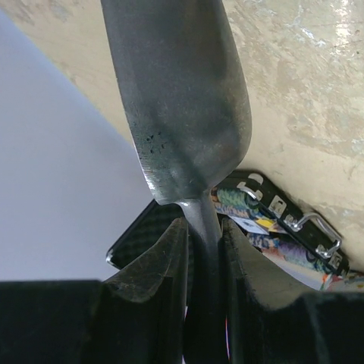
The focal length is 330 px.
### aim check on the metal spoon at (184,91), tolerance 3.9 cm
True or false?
false

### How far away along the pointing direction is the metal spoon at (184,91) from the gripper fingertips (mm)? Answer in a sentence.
The approach-axis offset between the TCP and the metal spoon at (184,91) is 6 mm.

